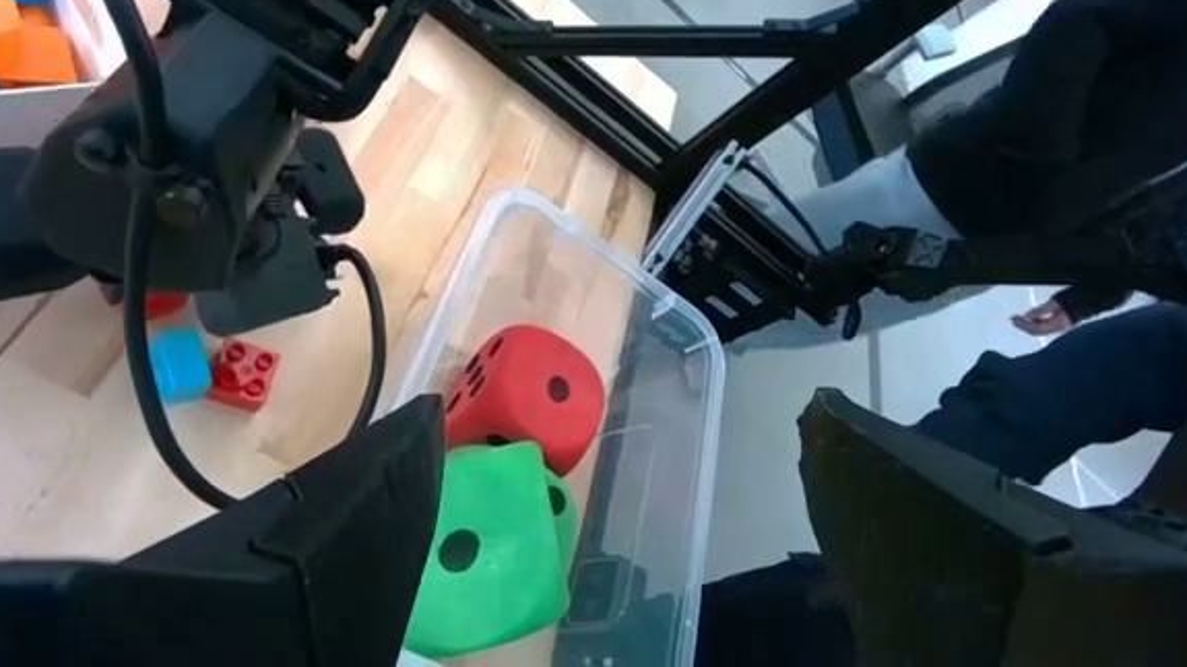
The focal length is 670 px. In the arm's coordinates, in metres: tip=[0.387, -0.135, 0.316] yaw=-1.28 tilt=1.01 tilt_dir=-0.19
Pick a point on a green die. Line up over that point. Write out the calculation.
Green die: pixel (492, 595)
Spot straight below the gripper: (200, 587)
Offset right in the image ≈ 0.086 m
Offset up in the image ≈ -0.010 m
Image right, in the arm's axes = (cos(yaw), sin(yaw)) = (cos(-1.28), sin(-1.28)) = (0.287, -0.958)
Image up, in the arm's axes = (-sin(yaw), cos(yaw)) = (0.958, 0.287)
Move = offset right · image right + offset up · image up = 0.086 · (0.287, -0.958) + (-0.010) · (0.958, 0.287) = (0.015, -0.085) m
Target = tip + move = (0.387, -0.135) + (0.015, -0.085) = (0.402, -0.220) m
Length of the move = √(0.015² + (-0.085)²) = 0.086 m
Lined up already (within 0.02 m)? 0.086 ≥ 0.02, so no
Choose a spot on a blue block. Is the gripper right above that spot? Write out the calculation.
Blue block: pixel (178, 358)
Spot straight below the gripper: (200, 587)
Offset right in the image ≈ -0.043 m
Offset up in the image ≈ 0.106 m
Image right, in the arm's axes = (cos(yaw), sin(yaw)) = (cos(-1.28), sin(-1.28)) = (0.287, -0.958)
Image up, in the arm's axes = (-sin(yaw), cos(yaw)) = (0.958, 0.287)
Move = offset right · image right + offset up · image up = -0.043 · (0.287, -0.958) + 0.106 · (0.958, 0.287) = (0.089, 0.072) m
Target = tip + move = (0.387, -0.135) + (0.089, 0.072) = (0.476, -0.063) m
Length of the move = √(0.089² + 0.072²) = 0.114 m
Lined up (within 0.02 m)? 0.114 ≥ 0.02, so no
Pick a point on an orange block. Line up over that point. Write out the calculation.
Orange block: pixel (46, 65)
Spot straight below the gripper: (200, 587)
Offset right in the image ≈ -0.146 m
Offset up in the image ≈ 0.250 m
Image right, in the arm's axes = (cos(yaw), sin(yaw)) = (cos(-1.28), sin(-1.28)) = (0.287, -0.958)
Image up, in the arm's axes = (-sin(yaw), cos(yaw)) = (0.958, 0.287)
Move = offset right · image right + offset up · image up = -0.146 · (0.287, -0.958) + 0.250 · (0.958, 0.287) = (0.198, 0.212) m
Target = tip + move = (0.387, -0.135) + (0.198, 0.212) = (0.585, 0.077) m
Length of the move = √(0.198² + 0.212²) = 0.290 m
Lined up already (within 0.02 m)? 0.290 ≥ 0.02, so no
